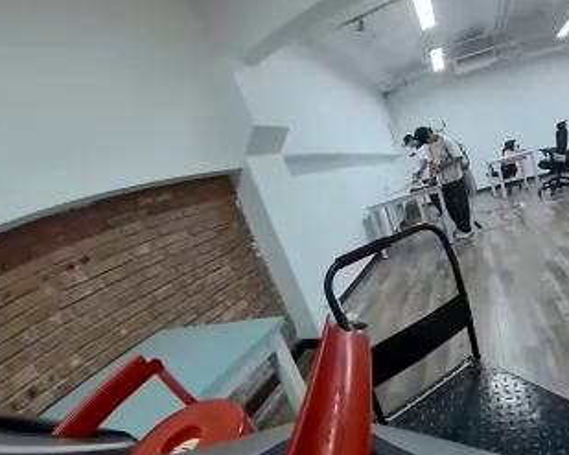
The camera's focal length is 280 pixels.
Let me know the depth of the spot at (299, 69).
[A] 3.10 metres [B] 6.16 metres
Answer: A
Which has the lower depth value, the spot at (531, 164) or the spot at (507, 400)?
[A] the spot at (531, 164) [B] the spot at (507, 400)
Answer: B
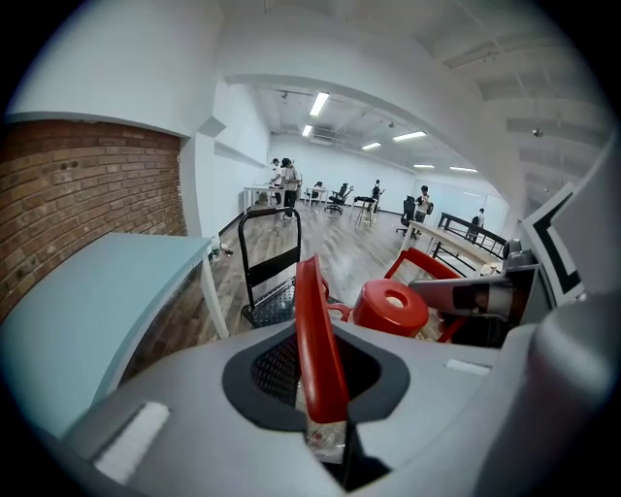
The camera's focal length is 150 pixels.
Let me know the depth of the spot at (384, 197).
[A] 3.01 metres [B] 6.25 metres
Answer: B
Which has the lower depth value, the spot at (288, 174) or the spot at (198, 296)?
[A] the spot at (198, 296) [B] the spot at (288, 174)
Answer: A
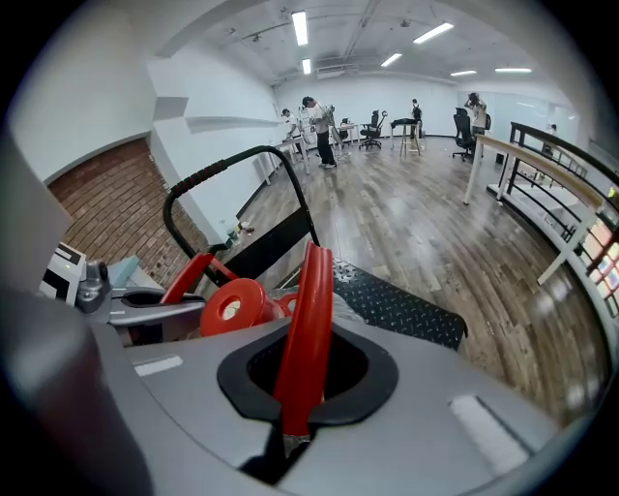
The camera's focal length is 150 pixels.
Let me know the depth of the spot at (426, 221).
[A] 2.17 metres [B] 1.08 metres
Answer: B
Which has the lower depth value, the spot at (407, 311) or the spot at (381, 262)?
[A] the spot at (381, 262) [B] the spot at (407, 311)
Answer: B
